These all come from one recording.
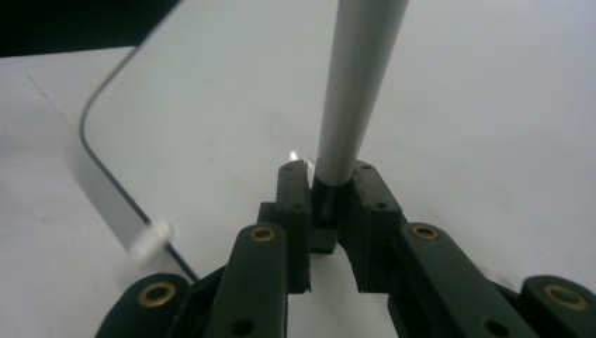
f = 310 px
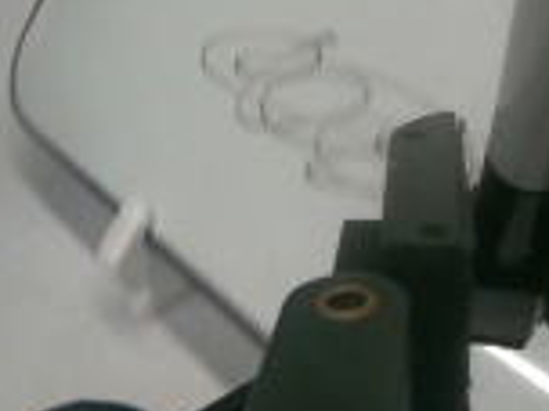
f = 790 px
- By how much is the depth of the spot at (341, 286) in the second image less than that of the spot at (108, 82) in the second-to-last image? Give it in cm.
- 12.6 cm
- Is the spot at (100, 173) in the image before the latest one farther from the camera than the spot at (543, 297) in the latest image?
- yes
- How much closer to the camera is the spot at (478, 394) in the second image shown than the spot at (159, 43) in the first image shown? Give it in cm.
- 3.8 cm
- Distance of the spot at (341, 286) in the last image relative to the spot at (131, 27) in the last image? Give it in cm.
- approx. 22.1 cm
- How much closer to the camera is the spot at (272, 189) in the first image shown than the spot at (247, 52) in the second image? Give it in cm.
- 9.9 cm
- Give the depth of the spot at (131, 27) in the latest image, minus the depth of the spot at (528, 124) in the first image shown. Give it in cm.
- 16.6 cm
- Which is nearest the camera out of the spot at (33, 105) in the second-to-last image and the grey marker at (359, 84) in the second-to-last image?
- the grey marker at (359, 84) in the second-to-last image
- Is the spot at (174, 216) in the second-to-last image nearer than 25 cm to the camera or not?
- yes
